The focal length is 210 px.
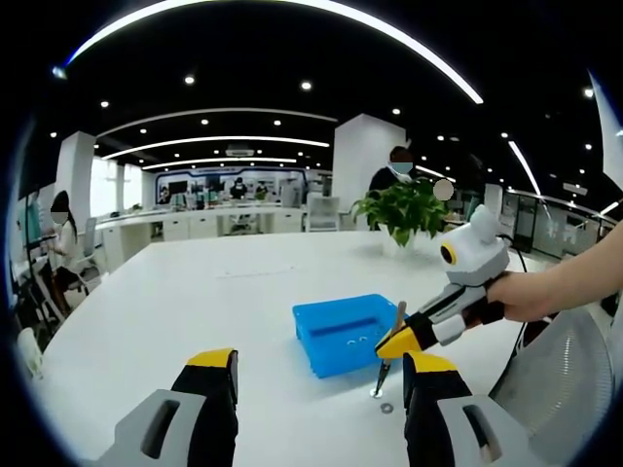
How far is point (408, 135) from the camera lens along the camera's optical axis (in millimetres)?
3240

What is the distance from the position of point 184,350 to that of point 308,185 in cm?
491.7

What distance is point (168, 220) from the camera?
2097mm

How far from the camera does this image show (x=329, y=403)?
196 mm

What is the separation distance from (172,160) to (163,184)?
0.74m

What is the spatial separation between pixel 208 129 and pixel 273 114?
1620mm

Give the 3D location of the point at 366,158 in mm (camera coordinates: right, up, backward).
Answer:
(694, 1510, -2949)

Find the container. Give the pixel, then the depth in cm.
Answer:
(347, 336), 32.5 cm

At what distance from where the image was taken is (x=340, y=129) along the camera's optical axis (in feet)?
11.21

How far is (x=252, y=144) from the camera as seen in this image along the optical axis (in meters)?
4.54

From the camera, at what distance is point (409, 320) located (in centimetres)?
21.5

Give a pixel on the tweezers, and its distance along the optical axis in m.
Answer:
(384, 373), 0.199 m

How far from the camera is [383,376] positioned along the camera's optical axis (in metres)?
0.20

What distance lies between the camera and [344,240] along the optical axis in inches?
41.91

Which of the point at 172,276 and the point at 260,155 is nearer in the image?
the point at 172,276

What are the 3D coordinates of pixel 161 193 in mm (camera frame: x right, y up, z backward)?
(-4403, 1647, -4131)

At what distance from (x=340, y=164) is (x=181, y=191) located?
4.13m

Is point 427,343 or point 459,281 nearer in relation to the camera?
point 427,343

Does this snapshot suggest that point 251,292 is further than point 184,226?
No
